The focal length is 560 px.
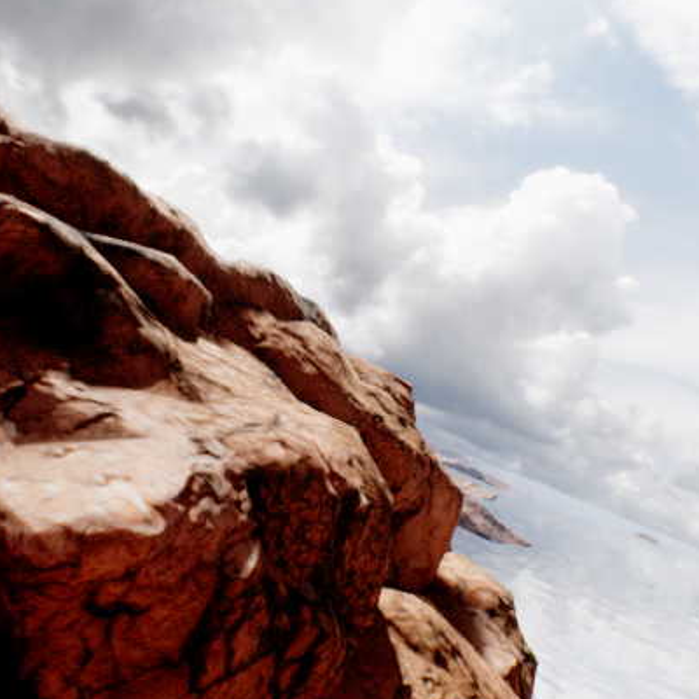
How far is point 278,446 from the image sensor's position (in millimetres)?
19323

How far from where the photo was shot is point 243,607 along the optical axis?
15.5m

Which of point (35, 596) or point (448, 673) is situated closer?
point (35, 596)

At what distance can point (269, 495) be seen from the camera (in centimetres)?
1779

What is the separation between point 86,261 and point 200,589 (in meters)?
12.8

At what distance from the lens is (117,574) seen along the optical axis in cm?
1264

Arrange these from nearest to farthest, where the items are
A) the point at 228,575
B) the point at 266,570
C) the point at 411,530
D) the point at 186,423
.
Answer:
1. the point at 228,575
2. the point at 266,570
3. the point at 186,423
4. the point at 411,530

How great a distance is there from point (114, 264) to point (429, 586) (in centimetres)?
3345

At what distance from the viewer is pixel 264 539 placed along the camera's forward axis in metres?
17.0

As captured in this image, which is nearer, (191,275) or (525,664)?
(191,275)

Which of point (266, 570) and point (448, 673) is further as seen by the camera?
point (448, 673)

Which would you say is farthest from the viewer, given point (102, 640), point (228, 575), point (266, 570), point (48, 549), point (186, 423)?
point (186, 423)

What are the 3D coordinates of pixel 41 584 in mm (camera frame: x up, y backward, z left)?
(-5128, -11698, 6769)

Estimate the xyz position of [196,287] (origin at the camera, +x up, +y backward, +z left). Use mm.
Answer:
(3040, -26618, 7605)

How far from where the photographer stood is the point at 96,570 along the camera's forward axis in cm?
1220

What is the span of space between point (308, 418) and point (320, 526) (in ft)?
19.3

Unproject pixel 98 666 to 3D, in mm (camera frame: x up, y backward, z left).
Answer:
(-7611, -13098, 6079)

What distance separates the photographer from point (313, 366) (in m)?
33.5

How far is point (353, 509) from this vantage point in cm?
1991

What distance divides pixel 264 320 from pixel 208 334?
4665 mm

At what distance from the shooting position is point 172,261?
25.5 metres

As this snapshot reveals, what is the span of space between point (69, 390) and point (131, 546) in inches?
255

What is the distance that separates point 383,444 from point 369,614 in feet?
43.5
